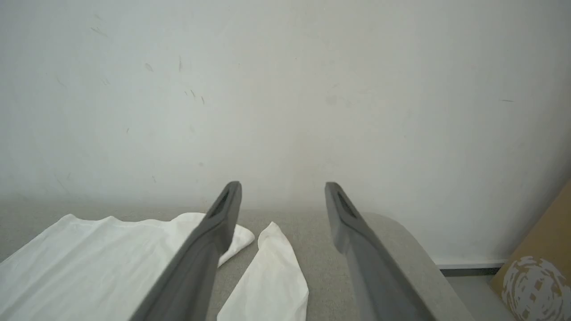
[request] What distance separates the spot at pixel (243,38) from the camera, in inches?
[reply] 15.5 in
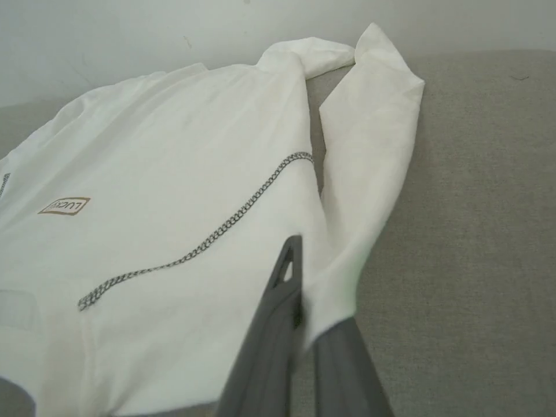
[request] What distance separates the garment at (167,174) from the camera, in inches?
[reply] 10.1 in
